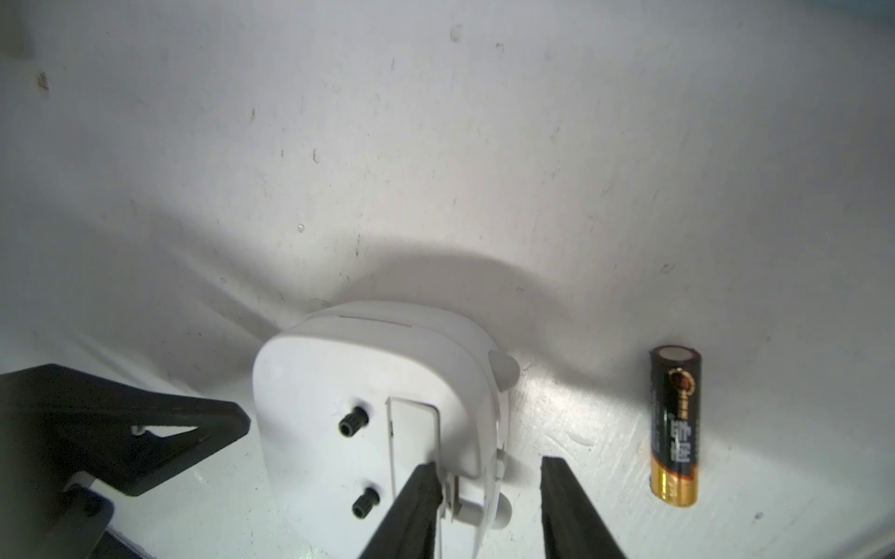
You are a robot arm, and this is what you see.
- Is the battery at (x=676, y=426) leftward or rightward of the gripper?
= right
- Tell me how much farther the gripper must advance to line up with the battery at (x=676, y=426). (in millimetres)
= 10
